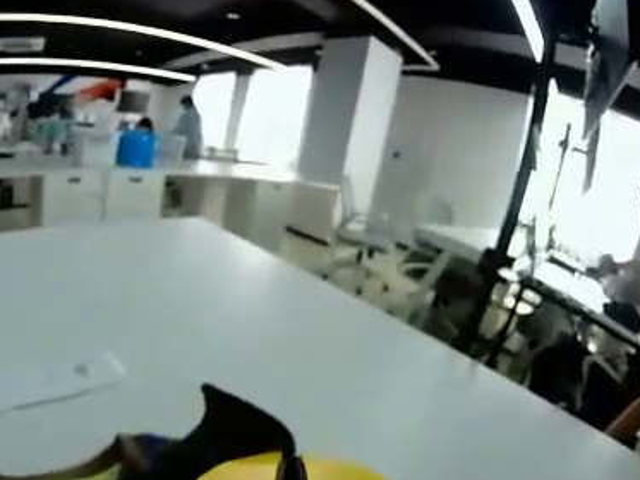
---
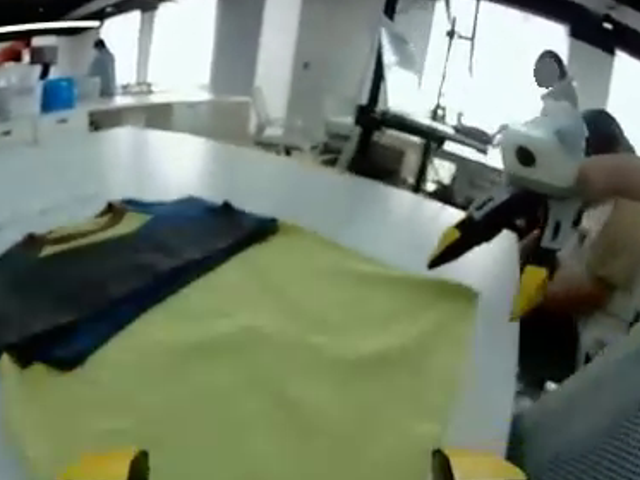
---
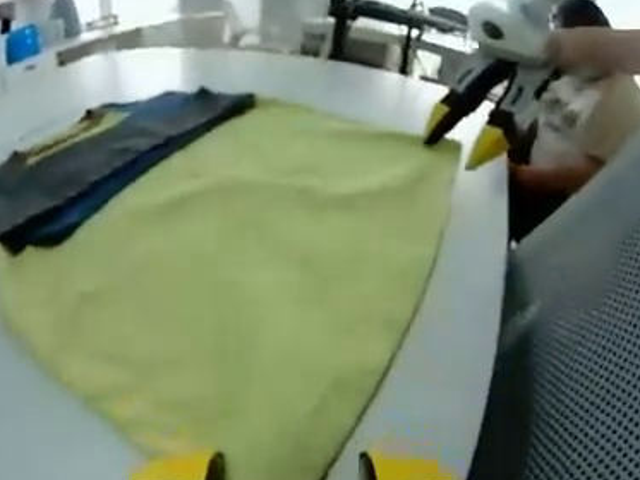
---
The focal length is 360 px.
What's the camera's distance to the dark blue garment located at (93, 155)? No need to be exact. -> Roughly 0.3 m.
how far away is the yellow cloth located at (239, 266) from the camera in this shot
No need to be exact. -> Roughly 0.2 m.
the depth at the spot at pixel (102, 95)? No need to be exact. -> Roughly 0.5 m.
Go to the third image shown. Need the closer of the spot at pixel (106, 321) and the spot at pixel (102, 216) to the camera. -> The spot at pixel (106, 321).
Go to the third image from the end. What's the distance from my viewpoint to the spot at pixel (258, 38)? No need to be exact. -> Roughly 4.5 m.
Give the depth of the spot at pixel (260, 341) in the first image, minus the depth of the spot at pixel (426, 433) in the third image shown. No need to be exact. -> 0.3 m.
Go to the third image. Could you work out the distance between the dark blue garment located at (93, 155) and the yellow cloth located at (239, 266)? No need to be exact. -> Roughly 0.2 m.
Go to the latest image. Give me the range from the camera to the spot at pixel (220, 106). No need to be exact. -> Roughly 0.4 m.
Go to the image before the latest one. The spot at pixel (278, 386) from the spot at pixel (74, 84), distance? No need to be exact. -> Roughly 2.7 m.
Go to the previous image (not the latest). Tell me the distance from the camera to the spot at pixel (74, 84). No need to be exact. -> Roughly 1.9 m.
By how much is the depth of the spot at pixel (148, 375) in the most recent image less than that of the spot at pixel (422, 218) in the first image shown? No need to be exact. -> 2.3 m.
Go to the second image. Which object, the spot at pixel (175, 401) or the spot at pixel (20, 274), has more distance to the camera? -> The spot at pixel (20, 274).
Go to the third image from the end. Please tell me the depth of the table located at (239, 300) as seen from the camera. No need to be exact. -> Roughly 0.5 m.
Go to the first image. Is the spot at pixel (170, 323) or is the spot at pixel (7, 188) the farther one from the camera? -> The spot at pixel (7, 188).
